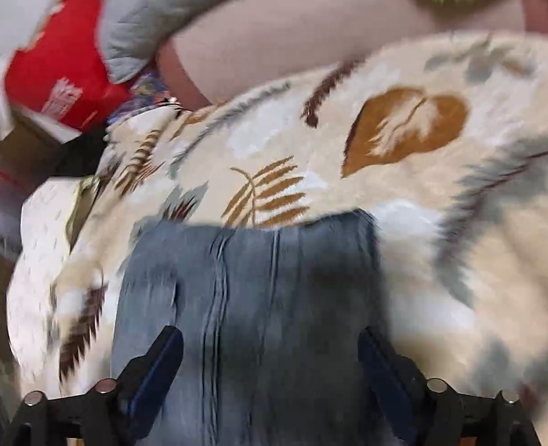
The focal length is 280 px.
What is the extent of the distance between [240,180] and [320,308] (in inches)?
7.56

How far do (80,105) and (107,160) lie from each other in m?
0.17

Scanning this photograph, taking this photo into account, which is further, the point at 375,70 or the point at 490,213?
the point at 375,70

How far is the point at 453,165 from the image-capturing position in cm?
19.7

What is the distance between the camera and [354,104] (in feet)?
0.97

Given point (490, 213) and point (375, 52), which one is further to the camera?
point (375, 52)

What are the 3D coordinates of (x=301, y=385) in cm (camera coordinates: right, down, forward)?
(1.6, 9.1, 13.8)

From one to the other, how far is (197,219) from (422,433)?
0.30 m

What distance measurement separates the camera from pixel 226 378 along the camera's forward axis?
0.15 metres

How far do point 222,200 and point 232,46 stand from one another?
314 mm

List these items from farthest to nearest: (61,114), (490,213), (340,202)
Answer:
(61,114) → (340,202) → (490,213)

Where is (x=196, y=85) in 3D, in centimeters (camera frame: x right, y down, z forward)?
(-15.2, -27.9, 49.8)

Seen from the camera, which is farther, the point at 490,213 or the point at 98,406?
the point at 490,213

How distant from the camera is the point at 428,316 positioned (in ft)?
0.48

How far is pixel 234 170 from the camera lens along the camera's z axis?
1.076 feet

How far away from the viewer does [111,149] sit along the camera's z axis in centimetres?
60.7

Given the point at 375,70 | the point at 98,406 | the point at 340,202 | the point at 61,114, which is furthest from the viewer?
the point at 61,114

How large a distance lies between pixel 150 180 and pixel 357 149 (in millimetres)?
340

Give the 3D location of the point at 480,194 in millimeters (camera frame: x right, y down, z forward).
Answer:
(160, -27, 172)

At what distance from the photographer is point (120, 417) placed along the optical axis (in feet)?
0.19

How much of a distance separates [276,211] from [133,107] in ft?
1.76

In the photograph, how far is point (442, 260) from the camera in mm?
159

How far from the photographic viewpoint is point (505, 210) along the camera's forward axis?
0.502ft
